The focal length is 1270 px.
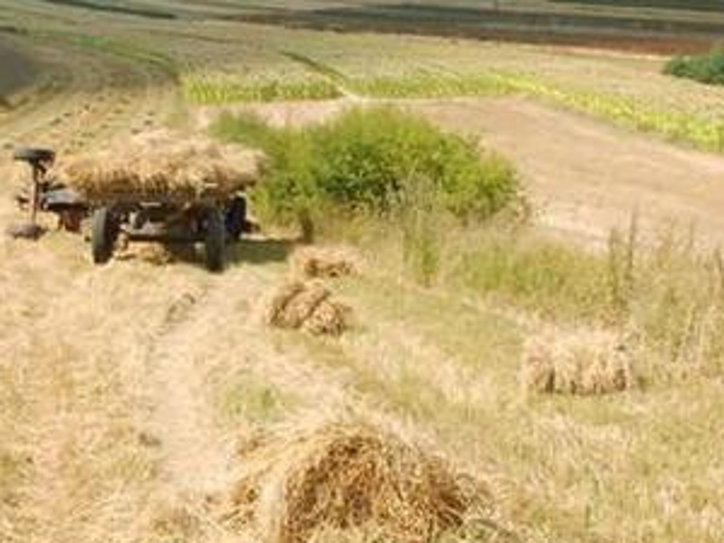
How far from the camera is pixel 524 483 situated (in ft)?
29.4

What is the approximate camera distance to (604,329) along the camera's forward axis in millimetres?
14235

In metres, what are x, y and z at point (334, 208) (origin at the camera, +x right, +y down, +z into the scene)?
(-0.50, -1.13, 22.97)

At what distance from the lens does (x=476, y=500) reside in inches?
313

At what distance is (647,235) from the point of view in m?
28.3

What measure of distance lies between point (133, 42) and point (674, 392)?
6825 cm

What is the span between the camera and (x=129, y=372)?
12387 millimetres

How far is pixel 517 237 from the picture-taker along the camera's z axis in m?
19.9

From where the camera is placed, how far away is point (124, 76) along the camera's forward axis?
61.6 metres

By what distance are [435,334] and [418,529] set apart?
7.51 m

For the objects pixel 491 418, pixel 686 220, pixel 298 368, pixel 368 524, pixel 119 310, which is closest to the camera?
pixel 368 524

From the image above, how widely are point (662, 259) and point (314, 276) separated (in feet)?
17.7

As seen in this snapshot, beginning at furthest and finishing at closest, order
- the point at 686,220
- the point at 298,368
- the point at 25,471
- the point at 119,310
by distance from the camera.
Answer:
the point at 686,220 > the point at 119,310 > the point at 298,368 > the point at 25,471

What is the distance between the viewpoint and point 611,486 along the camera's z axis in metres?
9.04

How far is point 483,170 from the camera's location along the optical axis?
2350 cm

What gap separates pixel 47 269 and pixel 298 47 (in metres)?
57.2

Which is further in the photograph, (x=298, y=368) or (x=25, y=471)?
(x=298, y=368)

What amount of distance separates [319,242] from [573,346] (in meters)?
10.5

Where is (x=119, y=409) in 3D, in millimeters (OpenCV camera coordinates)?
(-2096, 1192, 10931)

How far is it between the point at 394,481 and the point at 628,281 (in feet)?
26.9

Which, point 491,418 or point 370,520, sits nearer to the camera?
point 370,520

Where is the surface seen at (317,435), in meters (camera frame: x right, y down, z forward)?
(-0.28, 1.00, 7.86)
